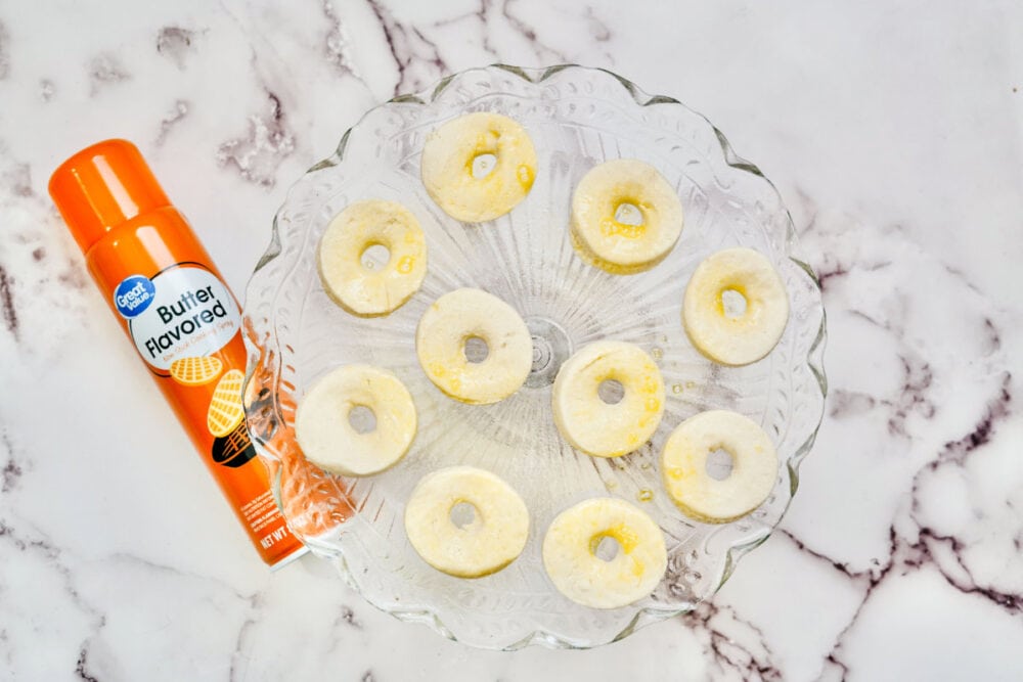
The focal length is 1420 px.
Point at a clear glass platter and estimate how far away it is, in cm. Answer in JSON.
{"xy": [556, 327], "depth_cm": 75.7}
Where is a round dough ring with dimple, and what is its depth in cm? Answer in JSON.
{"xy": [474, 536], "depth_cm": 70.3}
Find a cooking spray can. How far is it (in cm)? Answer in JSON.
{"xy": [172, 321], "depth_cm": 74.3}
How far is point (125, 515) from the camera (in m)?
0.80
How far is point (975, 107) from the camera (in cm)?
82.4
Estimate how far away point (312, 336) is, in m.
0.73
